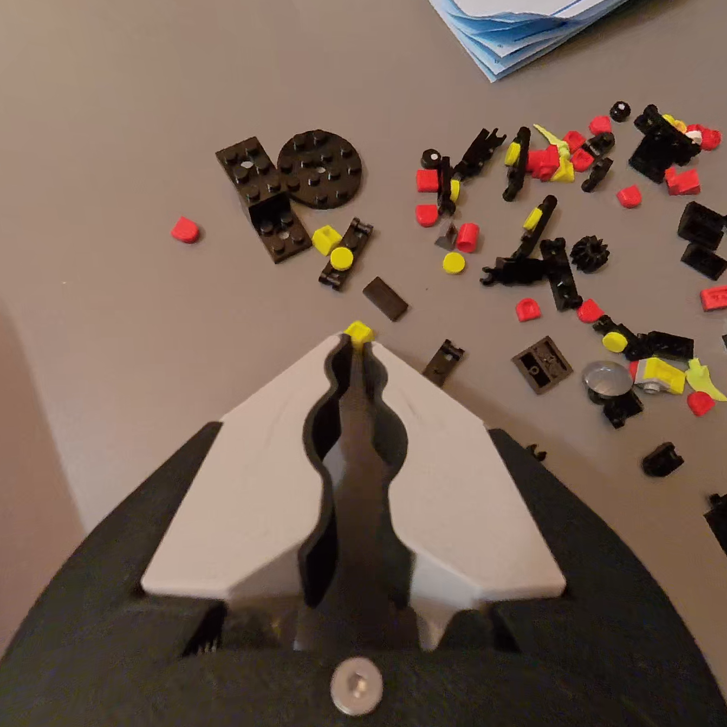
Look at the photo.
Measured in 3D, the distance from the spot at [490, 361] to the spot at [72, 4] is 0.21 m.
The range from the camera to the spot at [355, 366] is 0.12 m.
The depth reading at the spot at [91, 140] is 0.17 m.
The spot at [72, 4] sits 0.18 m from the camera.
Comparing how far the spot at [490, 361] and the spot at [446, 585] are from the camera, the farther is the spot at [490, 361].
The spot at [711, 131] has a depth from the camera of 0.19 m.
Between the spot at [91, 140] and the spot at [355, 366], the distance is 0.13 m.
